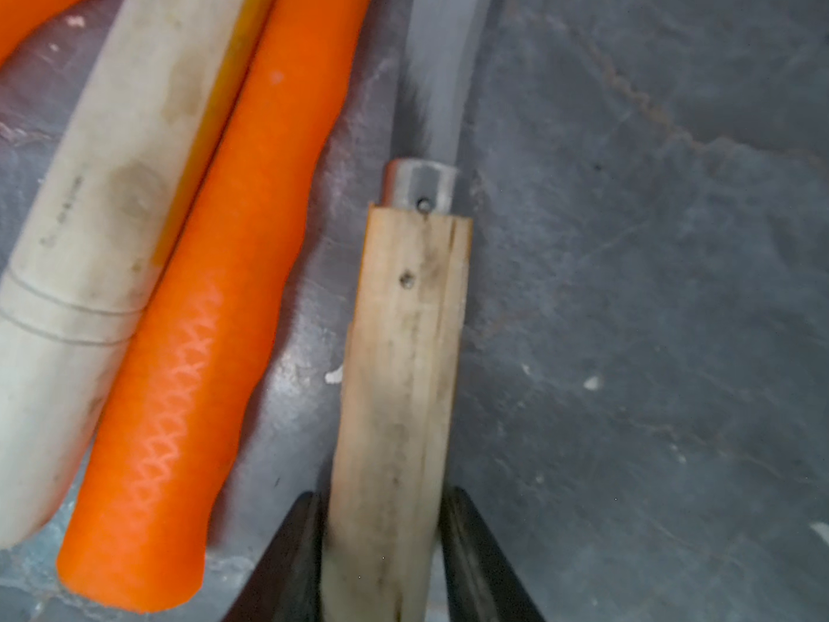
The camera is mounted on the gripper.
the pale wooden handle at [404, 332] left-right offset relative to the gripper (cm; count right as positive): 0.3
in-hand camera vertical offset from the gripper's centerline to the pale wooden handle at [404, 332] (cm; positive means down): -4.8
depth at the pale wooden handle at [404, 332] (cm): 7.3
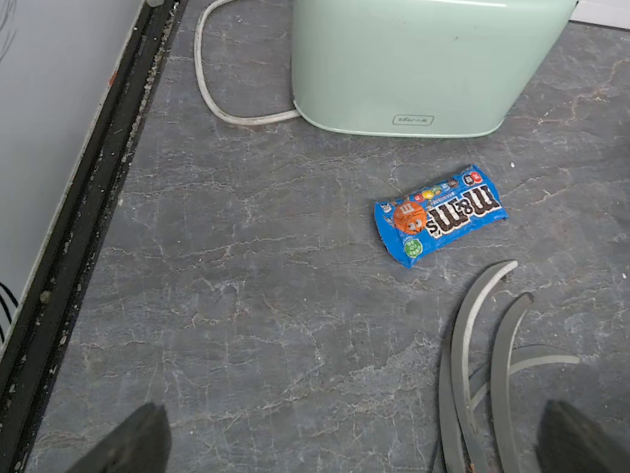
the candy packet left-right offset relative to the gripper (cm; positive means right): 8.1
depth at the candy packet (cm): 37.2
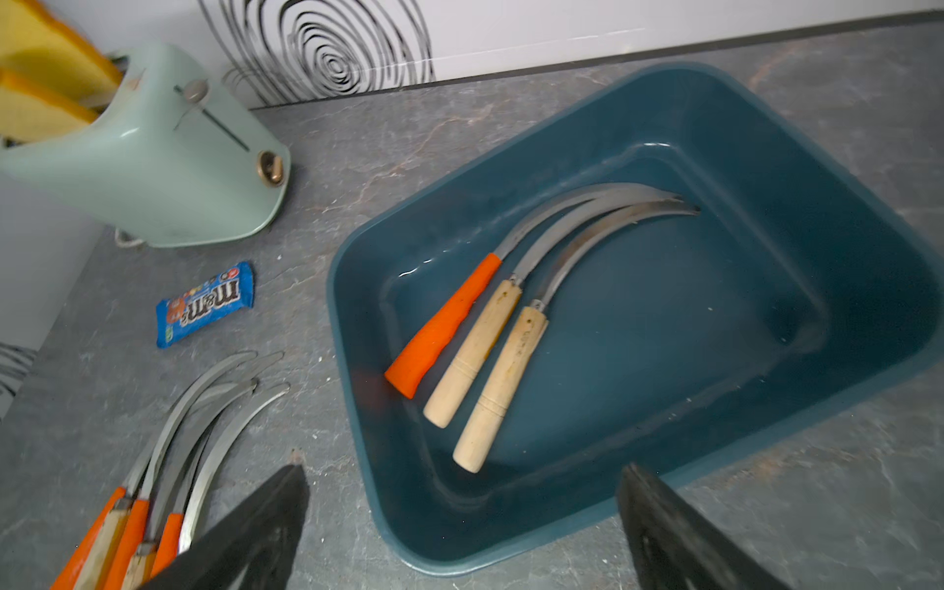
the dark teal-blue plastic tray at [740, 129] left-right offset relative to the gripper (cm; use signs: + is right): 20.2
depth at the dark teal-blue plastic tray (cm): 24.3
